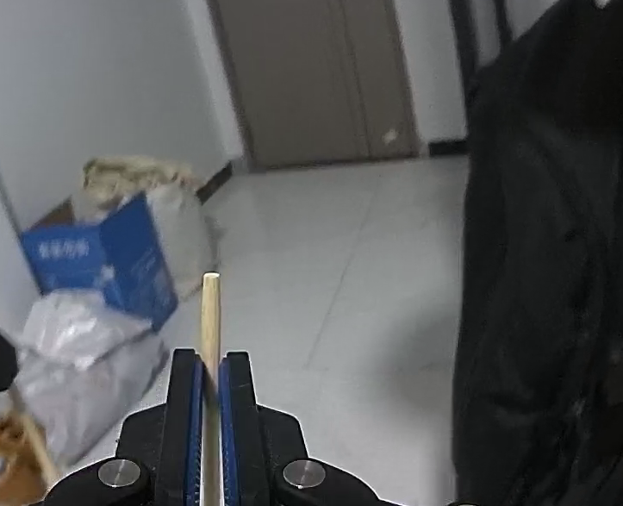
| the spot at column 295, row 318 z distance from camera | 140.0 cm |
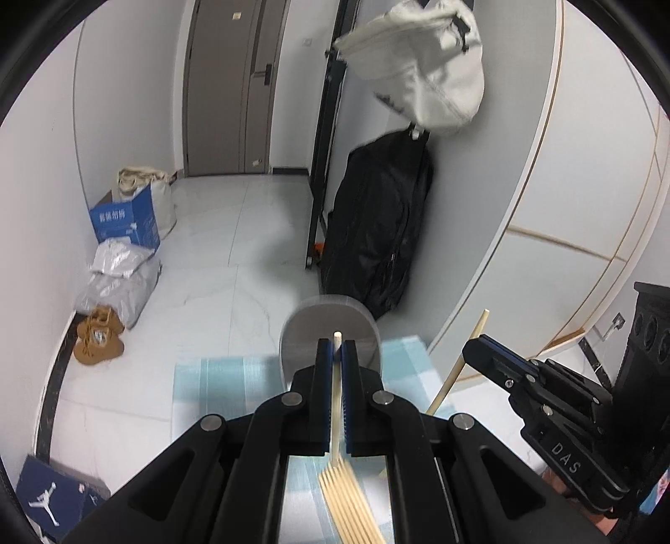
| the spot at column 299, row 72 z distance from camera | 164.7 cm |
